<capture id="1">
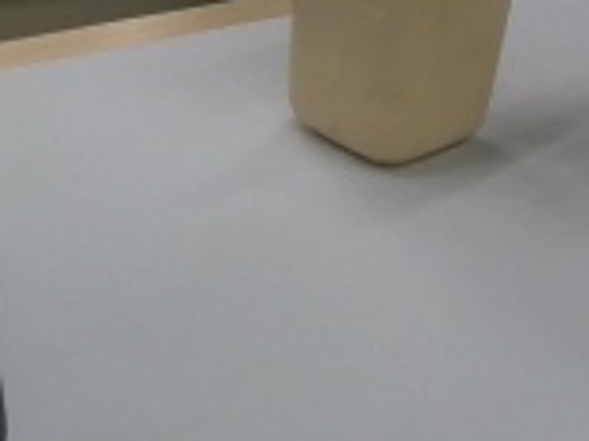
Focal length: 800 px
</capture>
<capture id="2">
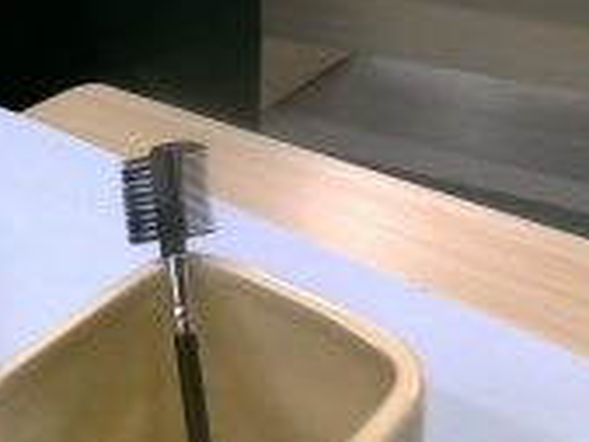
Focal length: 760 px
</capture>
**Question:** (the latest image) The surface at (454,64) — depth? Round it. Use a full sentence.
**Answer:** The camera sees the surface at (454,64) at a depth of 150 cm.

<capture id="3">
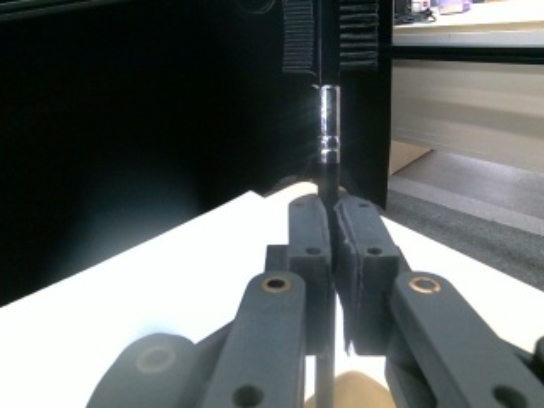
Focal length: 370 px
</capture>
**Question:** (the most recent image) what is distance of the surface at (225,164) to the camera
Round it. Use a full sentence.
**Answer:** The estimated depth of the surface at (225,164) from the camera is 131 cm.

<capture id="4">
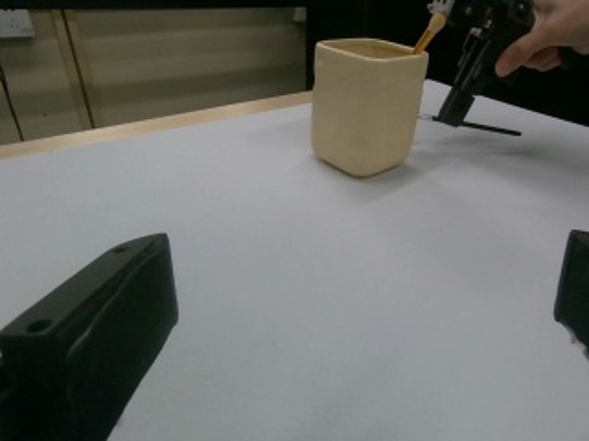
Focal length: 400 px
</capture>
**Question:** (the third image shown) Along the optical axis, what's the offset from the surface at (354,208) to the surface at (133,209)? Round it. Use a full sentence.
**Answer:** Taking the surface at (354,208) as the reference, the surface at (133,209) is farther away by 110 cm.

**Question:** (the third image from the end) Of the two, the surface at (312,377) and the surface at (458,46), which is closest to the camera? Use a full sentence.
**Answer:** Checking the surface at (312,377) against the surface at (458,46), the one with less depth is the surface at (312,377).

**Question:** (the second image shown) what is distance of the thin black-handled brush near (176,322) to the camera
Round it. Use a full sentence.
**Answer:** From where the picture was taken, the thin black-handled brush near (176,322) is about 19 cm away.

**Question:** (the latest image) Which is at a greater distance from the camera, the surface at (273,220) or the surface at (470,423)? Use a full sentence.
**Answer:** Of the surface at (273,220) and the surface at (470,423), the camera is farther from the surface at (273,220).

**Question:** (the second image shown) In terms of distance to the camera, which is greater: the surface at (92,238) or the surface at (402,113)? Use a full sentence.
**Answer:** As for the surface at (92,238) and the surface at (402,113), the farther away is the surface at (402,113).

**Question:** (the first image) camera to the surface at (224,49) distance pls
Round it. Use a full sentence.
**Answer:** In camera coordinates, the surface at (224,49) has a depth of 50 cm.

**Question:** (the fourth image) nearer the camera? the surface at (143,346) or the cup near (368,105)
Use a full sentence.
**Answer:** Between the surface at (143,346) and the cup near (368,105), the one closer to the camera is the surface at (143,346).

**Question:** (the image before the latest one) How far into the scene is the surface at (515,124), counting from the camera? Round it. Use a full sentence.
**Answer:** The distance between the lens and the surface at (515,124) is 118 cm.

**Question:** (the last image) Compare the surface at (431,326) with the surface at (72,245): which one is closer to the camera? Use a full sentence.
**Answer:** Of the surface at (431,326) and the surface at (72,245), the shallower in depth is the surface at (431,326).

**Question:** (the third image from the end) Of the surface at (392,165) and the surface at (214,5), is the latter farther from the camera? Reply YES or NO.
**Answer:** NO

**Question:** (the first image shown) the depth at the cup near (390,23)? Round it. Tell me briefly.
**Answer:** The cup near (390,23) is at a depth of 34 cm.

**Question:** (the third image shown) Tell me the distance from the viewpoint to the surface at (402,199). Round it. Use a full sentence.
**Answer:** The z-distance from the camera to the surface at (402,199) is 163 cm.

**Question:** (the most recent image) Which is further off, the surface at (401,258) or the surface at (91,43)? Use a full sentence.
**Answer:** Depth comparison of the surface at (401,258) and the surface at (91,43): the farther is the surface at (91,43).

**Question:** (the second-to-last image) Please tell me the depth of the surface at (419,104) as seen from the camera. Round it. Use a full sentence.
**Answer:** From where the picture was taken, the surface at (419,104) is about 145 cm away.

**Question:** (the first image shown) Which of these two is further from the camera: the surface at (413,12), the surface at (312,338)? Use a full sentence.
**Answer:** As for the surface at (413,12) and the surface at (312,338), the farther away is the surface at (413,12).

